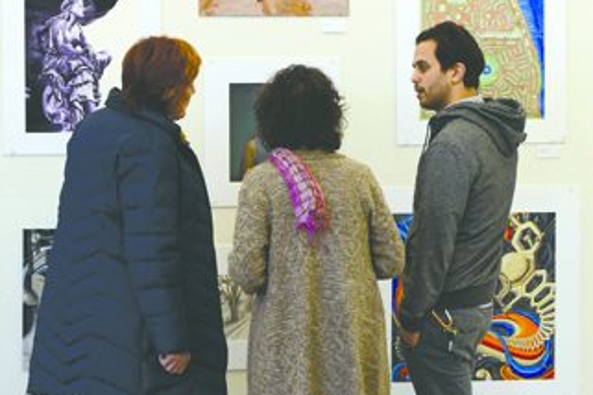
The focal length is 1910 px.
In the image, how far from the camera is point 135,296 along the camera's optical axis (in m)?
5.64

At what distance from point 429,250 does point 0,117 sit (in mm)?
1637

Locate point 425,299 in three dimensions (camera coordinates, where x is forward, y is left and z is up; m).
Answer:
(5.96, -0.40, -0.32)

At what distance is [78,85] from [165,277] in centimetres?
128

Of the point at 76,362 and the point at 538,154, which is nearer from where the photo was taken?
the point at 76,362

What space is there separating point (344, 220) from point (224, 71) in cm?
108

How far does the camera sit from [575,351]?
22.9 ft

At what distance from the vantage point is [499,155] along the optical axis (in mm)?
6037

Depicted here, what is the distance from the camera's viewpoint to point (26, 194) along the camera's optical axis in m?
6.63

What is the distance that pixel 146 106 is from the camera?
572cm

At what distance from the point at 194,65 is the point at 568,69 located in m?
1.74

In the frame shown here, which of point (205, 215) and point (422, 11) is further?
point (422, 11)

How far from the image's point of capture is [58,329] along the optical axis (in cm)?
577

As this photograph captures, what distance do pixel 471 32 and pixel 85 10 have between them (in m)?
1.38

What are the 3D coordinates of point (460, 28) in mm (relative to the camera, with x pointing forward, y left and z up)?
(6134, -523, 539)

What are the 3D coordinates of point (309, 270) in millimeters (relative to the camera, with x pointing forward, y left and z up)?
(5818, -39, -222)

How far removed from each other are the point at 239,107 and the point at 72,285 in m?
1.23

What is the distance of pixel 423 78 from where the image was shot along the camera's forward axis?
6.14 metres

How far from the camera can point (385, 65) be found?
22.4ft

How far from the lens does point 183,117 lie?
610 centimetres

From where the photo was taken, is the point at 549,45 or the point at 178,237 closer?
the point at 178,237
